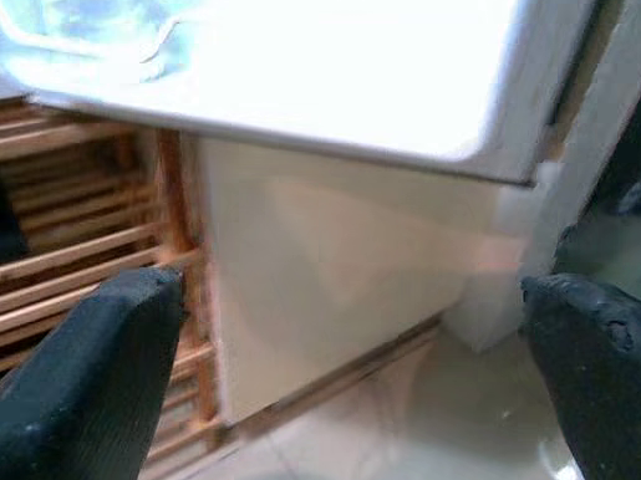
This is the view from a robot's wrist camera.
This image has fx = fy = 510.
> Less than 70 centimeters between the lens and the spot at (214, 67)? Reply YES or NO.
YES.
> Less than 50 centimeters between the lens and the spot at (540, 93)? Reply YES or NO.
YES.
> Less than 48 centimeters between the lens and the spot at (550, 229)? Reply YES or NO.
NO.
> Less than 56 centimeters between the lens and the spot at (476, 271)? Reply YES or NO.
NO.
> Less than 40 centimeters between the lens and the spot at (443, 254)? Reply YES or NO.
NO.
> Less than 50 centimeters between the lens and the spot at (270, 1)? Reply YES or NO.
YES.
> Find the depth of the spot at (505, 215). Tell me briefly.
The spot at (505, 215) sits about 84.7 centimeters away.
